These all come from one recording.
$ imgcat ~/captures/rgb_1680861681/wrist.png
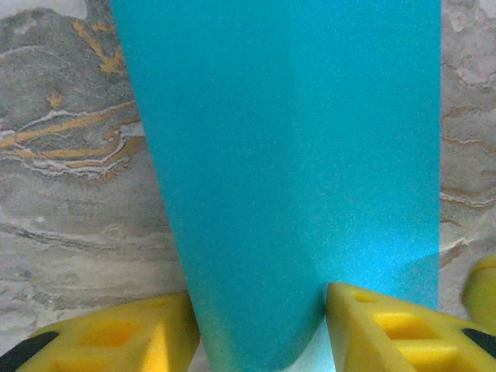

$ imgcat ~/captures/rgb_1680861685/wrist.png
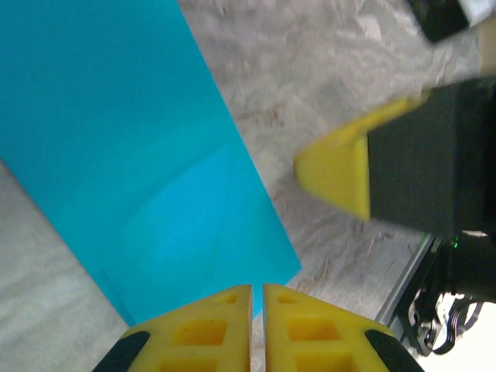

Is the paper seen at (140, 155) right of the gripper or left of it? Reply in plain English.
Left, I think.
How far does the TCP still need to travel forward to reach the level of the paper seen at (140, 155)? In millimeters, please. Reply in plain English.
It's 61 mm.
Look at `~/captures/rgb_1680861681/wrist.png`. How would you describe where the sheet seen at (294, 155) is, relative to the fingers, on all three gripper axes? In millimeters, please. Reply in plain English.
Head 10 mm right, 44 mm up and 7 mm forward.
